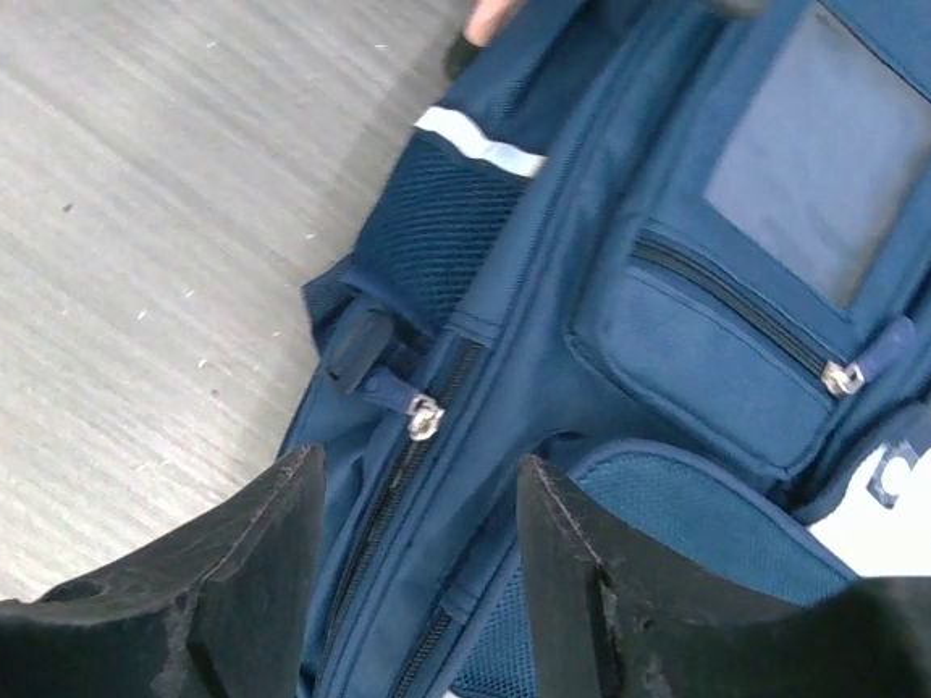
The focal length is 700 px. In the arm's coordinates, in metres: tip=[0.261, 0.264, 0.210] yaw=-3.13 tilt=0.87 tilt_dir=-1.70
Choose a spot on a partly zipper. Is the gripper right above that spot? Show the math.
Partly zipper: pixel (842, 375)
Going straight down, the gripper lands at: (379, 432)
Offset right in the image ~ 0.164 m
Offset up in the image ~ 0.019 m
Image right, in the arm's axes = (cos(yaw), sin(yaw)) = (cos(-3.13), sin(-3.13)) = (-1.000, -0.012)
Image up, in the arm's axes = (-sin(yaw), cos(yaw)) = (0.012, -1.000)
Move = offset right * image right + offset up * image up = 0.164 * (-1.000, -0.012) + 0.019 * (0.012, -1.000) = (-0.164, -0.021) m
Goal = tip + move = (0.261, 0.264) + (-0.164, -0.021) = (0.097, 0.243) m
Distance to move = sqrt((-0.164)**2 + (-0.021)**2) = 0.165 m
Lined up (within 0.02 m)? 0.165 >= 0.02, so no
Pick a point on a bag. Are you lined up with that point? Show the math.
Bag: pixel (724, 275)
Going straight down, the gripper lands at: (379, 432)
Offset right in the image ~ 0.113 m
Offset up in the image ~ 0.053 m
Image right, in the arm's axes = (cos(yaw), sin(yaw)) = (cos(-3.13), sin(-3.13)) = (-1.000, -0.012)
Image up, in the arm's axes = (-sin(yaw), cos(yaw)) = (0.012, -1.000)
Move = offset right * image right + offset up * image up = 0.113 * (-1.000, -0.012) + 0.053 * (0.012, -1.000) = (-0.112, -0.054) m
Goal = tip + move = (0.261, 0.264) + (-0.112, -0.054) = (0.149, 0.210) m
Distance to move = sqrt((-0.112)**2 + (-0.054)**2) = 0.124 m
Lined up (within 0.02 m)? 0.124 >= 0.02, so no
